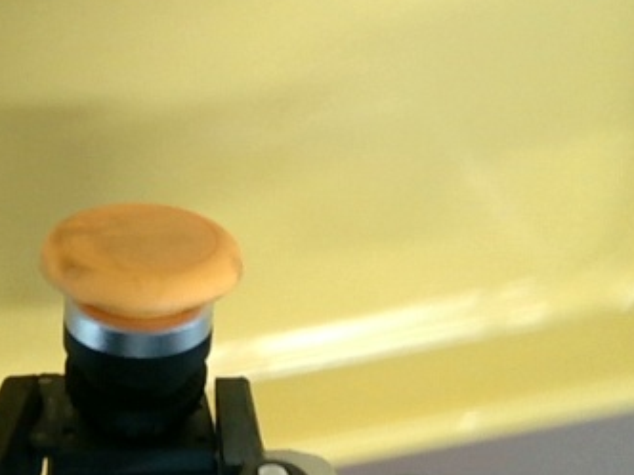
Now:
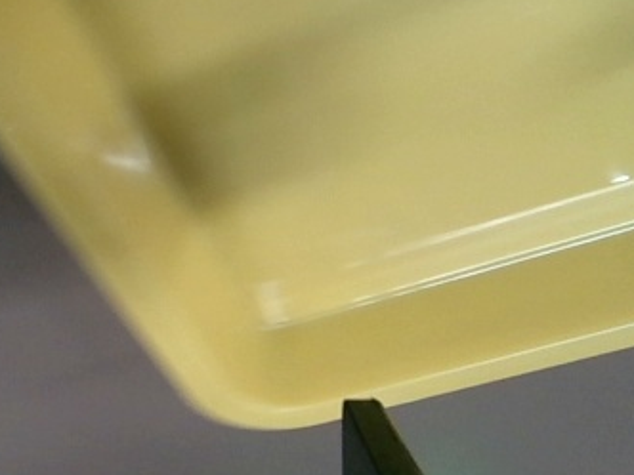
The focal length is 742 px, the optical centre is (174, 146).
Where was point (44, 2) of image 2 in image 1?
out of view
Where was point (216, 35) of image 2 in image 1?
out of view
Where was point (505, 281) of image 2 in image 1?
hidden
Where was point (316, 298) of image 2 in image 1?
hidden
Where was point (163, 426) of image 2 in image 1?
out of view
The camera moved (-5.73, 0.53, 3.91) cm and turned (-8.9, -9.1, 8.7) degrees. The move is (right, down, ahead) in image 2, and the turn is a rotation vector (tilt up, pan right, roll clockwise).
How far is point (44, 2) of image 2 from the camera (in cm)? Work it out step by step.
Match in image 1: out of view, so can't triangulate
Estimated depth: about 18.2 cm
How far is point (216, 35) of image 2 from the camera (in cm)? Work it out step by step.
Match in image 1: out of view, so can't triangulate
Estimated depth: about 19.7 cm
